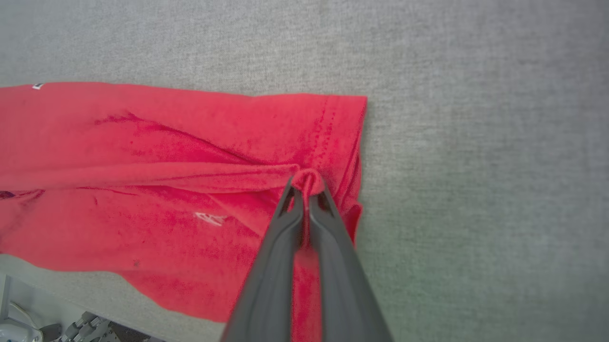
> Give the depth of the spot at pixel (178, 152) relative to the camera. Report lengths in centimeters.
13.4 centimeters.
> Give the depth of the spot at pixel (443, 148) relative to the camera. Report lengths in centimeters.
10.0 centimeters.
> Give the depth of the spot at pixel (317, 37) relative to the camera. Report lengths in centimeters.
12.0 centimeters.
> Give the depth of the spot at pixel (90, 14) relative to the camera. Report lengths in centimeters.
18.8 centimeters.
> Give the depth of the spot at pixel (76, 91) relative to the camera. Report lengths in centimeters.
16.5 centimeters.
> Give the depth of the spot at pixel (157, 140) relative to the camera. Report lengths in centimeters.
13.9 centimeters.
